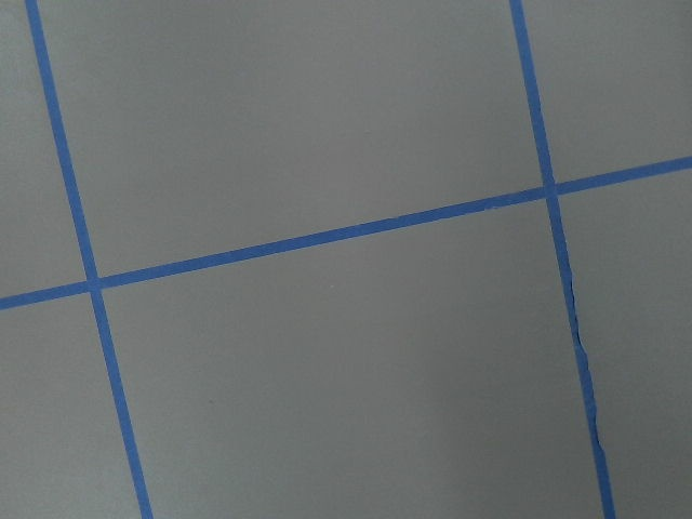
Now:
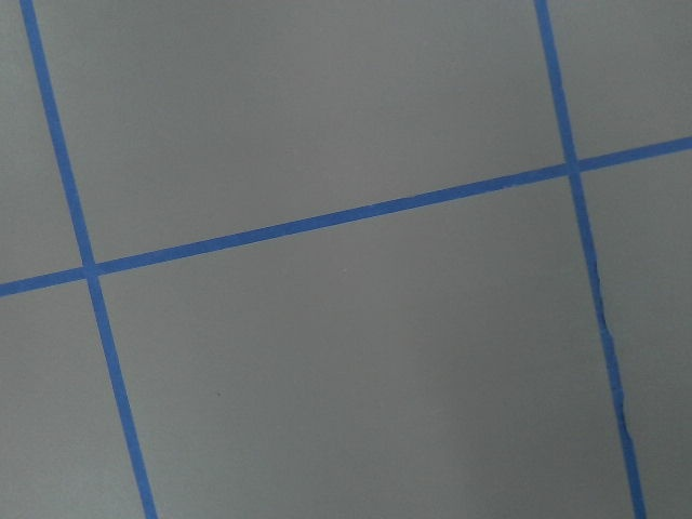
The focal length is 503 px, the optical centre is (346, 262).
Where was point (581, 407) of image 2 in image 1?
[556, 419]
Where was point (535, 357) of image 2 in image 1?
[513, 371]
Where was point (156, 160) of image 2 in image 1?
[155, 181]
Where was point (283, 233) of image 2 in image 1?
[275, 250]
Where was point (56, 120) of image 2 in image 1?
[63, 143]
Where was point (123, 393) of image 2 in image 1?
[123, 399]
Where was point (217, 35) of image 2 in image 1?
[214, 64]
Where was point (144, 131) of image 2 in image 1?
[145, 154]
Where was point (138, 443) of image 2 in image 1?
[137, 447]
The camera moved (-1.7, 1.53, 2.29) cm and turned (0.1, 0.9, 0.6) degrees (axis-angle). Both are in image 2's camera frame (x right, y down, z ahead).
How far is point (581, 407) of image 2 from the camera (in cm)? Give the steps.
In image 1: (556, 419)
Lens distortion: small
Corrected for the turn = (556, 419) rotated by (-0.1, -0.9, -0.6) degrees = (549, 417)
Disparity in x = 549 - 581 = -32 px
Pixels from centre = 549 - 346 = 203 px
Depth = (focal length × move right - pixels from centre × move ahead) / disparity = (503 × (-1.7) - 203 × 2.29) / (-32) = (-855.1 - 464.87) / (-32) = -1319.97 / (-32) = 41.2 cm
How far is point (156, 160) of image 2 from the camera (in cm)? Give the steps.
In image 1: (155, 181)
Lens distortion: small
Corrected for the turn = (155, 181) rotated by (-0.1, -0.9, -0.6) degrees = (145, 183)
Disparity in y = 183 - 160 = 23 px
Pixels from centre = 183 - 262 = -79 px
Depth = (focal length × move down - pixels from centre × move ahead) / disparity = (503 × 1.53 - (-79) × 2.29) / 23 = (769.59 - (-180.91)) / 23 = 950.5 / 23 = 41.3 cm
